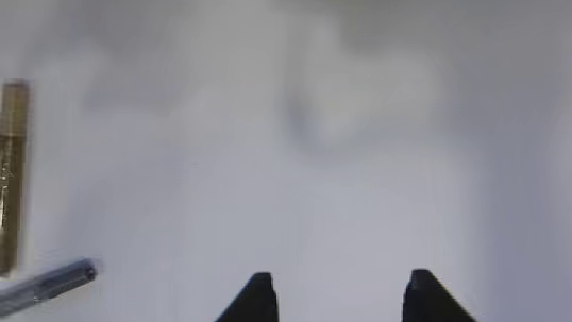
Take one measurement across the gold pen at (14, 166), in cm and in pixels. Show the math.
Real size ≈ 12.8 cm
Endpoints: (14, 80), (14, 269)
Apparent size = 269 - 80 = 189 px
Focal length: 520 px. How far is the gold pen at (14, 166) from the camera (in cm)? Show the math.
Distance from the camera = focal length · real size / apparent size = 520 · 12.8 / 189 = 35.2 cm
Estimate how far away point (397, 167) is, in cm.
31.2
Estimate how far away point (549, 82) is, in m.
0.292
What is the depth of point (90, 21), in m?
0.325
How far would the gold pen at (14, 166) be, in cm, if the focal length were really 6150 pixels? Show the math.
Distance from the camera = focal length · real size / apparent size = 6150 · 12.8 / 189 = 416.5 cm
